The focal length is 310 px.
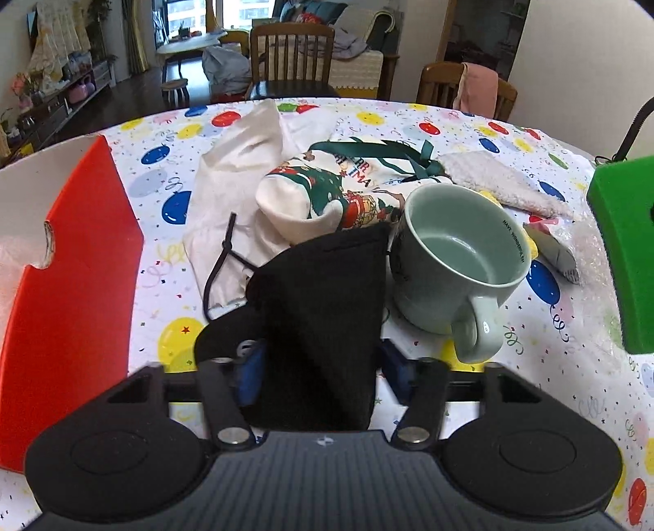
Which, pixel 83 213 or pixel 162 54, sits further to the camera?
pixel 162 54

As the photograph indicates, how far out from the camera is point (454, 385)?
85mm

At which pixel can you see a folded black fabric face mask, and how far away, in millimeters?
(323, 311), 119 millimeters

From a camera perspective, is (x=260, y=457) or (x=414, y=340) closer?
(x=260, y=457)

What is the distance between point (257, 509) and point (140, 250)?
24.2 centimetres

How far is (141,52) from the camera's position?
9.381ft

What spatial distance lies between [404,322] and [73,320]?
0.671 ft

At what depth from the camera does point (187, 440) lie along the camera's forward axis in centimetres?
5.2

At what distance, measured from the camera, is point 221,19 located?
309.5 cm

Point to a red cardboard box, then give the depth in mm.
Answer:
(78, 286), 125 mm

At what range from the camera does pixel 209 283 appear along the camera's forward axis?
0.694 feet

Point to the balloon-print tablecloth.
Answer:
[507,123]

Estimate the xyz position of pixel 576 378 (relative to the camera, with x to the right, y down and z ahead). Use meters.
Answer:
(0.214, 0.090, 0.183)

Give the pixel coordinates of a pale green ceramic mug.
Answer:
(458, 262)

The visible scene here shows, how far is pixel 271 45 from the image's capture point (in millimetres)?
1292

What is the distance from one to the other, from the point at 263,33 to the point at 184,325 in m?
1.63

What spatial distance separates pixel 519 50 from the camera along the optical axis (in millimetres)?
740

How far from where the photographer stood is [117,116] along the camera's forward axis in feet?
6.84

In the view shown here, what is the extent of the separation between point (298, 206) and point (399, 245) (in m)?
0.08

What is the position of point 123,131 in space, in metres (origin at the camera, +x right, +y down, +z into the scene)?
(-0.321, -0.226, 0.375)
